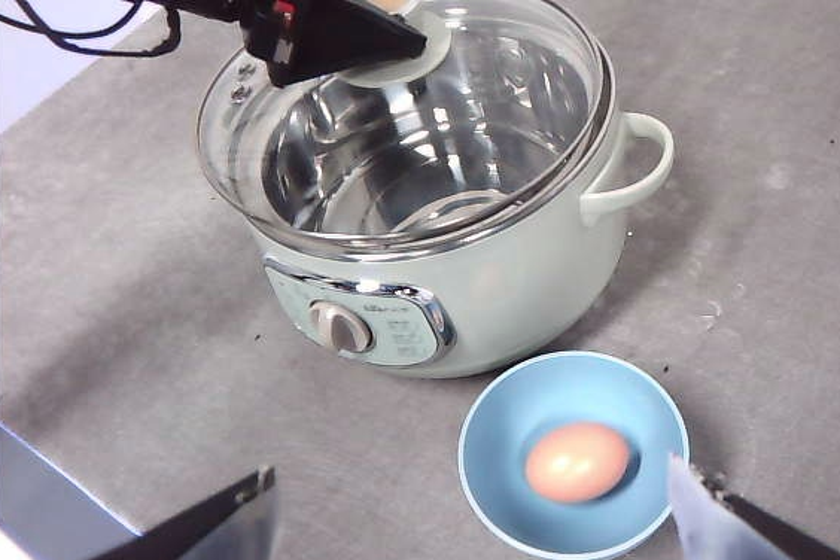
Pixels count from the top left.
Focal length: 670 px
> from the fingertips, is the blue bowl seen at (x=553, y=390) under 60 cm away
Yes.
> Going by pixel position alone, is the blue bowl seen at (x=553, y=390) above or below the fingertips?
Above.
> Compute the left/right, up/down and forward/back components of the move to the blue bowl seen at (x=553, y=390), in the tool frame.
4.3 cm to the right, 9.0 cm down, 24.6 cm forward.
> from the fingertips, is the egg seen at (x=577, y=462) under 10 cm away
No.
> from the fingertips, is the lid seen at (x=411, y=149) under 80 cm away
Yes.
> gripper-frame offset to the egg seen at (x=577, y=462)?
5.3 cm to the right, 11.4 cm down, 20.4 cm forward.
